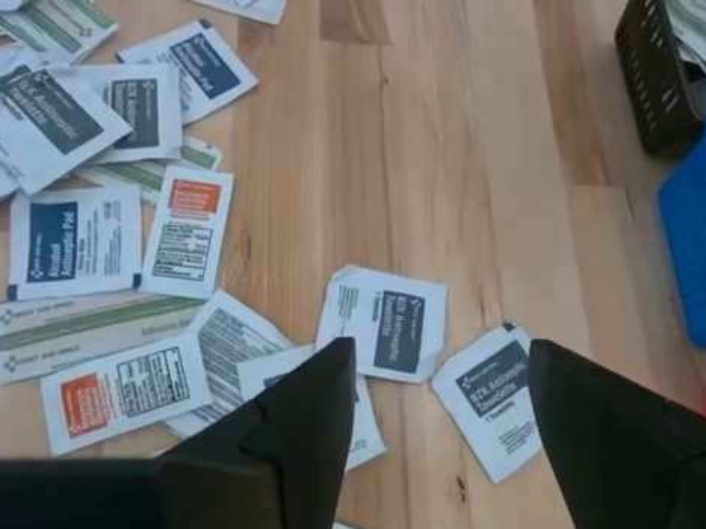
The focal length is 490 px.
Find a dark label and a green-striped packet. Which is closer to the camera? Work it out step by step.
Dark label: pixel (495, 378), depth ≈ 22.8 cm
Green-striped packet: pixel (52, 333), depth ≈ 20.0 cm
Depths: 20.0 < 22.8
Closer: green-striped packet
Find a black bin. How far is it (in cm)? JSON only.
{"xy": [670, 121], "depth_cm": 25.3}
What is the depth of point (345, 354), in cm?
9.6
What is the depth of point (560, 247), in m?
0.26
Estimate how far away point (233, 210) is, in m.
0.23
